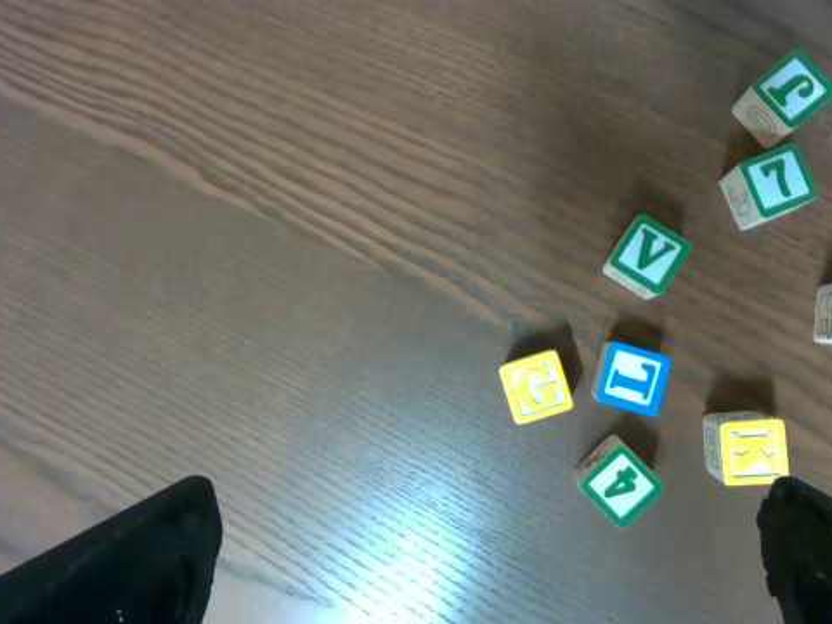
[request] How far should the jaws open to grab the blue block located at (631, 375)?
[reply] 0.032 metres wide.
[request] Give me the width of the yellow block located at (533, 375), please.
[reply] That'd be about 0.030 metres.
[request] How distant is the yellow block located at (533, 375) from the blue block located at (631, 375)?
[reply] Just about 0.047 metres.
